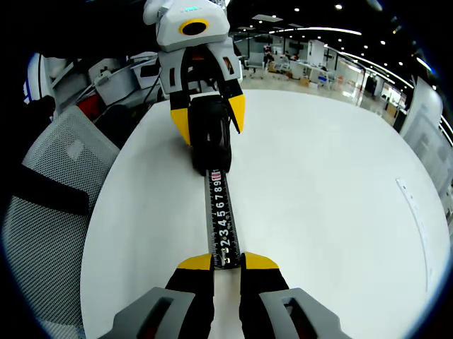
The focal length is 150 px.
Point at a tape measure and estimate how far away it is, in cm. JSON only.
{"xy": [224, 244], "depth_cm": 12.3}
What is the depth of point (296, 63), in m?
2.770
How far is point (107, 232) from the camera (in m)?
0.138
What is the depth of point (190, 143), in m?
0.181
